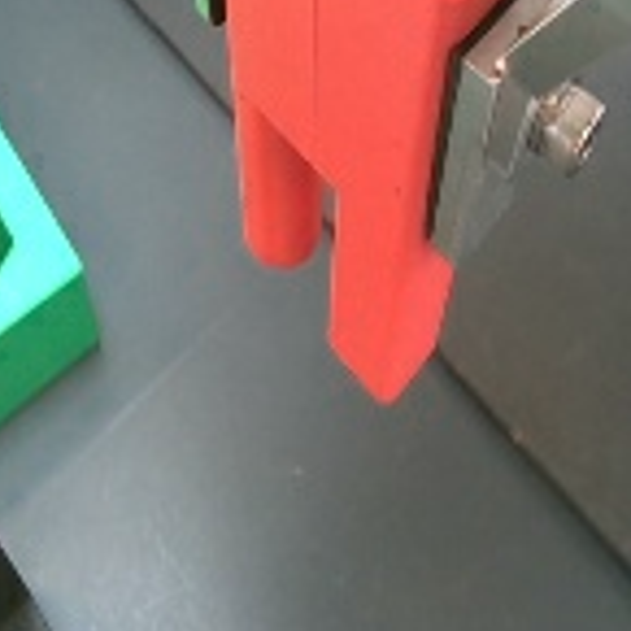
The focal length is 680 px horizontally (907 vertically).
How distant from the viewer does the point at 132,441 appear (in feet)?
1.123

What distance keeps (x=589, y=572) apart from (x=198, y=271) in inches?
9.11

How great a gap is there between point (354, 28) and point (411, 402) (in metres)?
0.259

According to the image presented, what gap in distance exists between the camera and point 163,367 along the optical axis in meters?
0.360

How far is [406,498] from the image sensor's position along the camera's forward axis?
0.341 metres

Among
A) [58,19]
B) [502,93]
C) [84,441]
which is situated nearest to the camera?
[502,93]

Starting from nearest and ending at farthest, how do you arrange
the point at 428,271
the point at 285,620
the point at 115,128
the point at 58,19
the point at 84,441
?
the point at 428,271 < the point at 285,620 < the point at 84,441 < the point at 115,128 < the point at 58,19

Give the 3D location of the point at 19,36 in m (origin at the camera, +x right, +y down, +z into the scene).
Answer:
(-0.206, -0.145, 0.456)

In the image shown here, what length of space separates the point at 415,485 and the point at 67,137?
26.5 centimetres

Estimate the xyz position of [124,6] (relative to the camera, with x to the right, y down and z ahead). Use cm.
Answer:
(-13.9, -16.8, 47.6)

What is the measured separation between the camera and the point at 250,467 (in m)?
0.341

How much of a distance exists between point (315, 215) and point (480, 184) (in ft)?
0.241

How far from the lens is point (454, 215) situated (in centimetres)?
12.5

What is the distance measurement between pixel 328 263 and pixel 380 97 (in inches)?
10.85

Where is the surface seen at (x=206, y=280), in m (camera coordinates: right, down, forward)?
(-0.061, -0.015, 0.384)

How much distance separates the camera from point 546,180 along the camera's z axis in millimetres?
333

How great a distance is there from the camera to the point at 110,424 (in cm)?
34.5

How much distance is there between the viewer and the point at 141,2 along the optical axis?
46.4 centimetres

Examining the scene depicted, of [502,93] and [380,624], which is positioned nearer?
[502,93]

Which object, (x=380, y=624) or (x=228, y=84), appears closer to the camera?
(x=380, y=624)

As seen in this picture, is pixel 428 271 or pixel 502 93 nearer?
pixel 502 93

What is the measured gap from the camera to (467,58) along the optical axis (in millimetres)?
104

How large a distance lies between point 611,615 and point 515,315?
111mm
